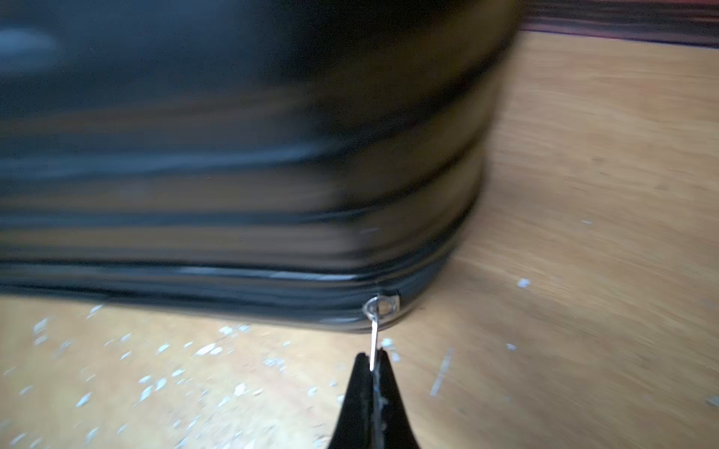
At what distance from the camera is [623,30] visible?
0.302 metres

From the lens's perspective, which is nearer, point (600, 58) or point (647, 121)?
point (647, 121)

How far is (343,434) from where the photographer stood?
0.060 metres

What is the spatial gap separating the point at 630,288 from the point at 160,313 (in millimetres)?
380

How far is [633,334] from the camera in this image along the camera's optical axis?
16.6cm

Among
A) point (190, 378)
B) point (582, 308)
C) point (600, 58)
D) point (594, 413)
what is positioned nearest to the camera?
point (594, 413)

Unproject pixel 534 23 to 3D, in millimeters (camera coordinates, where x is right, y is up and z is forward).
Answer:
(232, 248, 333)

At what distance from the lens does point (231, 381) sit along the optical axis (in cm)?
19.3

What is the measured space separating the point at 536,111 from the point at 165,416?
42.2cm

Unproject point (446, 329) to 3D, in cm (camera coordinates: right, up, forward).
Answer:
(6.4, -7.2, 18.4)

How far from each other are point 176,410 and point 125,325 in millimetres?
97

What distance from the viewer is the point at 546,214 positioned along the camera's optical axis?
0.213 metres

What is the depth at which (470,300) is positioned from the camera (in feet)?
0.627

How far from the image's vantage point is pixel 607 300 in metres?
0.177

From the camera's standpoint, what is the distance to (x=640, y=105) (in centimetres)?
24.8

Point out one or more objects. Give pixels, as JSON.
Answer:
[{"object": "zipper track", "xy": [235, 274]}]

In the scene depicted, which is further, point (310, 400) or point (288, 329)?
point (288, 329)

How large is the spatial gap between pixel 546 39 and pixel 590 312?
0.315 m
